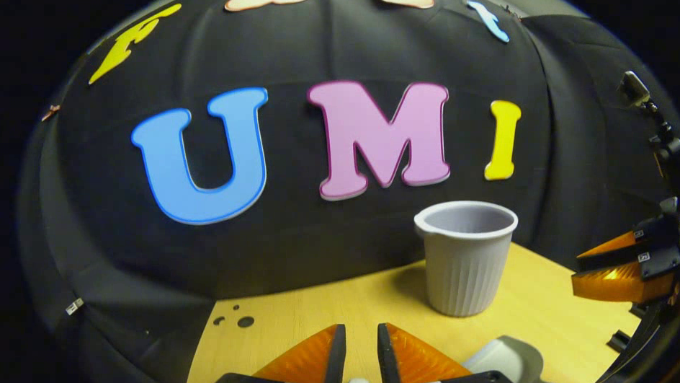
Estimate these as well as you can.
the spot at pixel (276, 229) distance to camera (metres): 0.480
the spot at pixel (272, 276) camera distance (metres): 0.516
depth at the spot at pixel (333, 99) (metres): 0.426
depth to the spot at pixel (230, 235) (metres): 0.454
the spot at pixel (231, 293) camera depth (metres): 0.500
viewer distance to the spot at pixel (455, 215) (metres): 0.513
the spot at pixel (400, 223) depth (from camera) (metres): 0.553
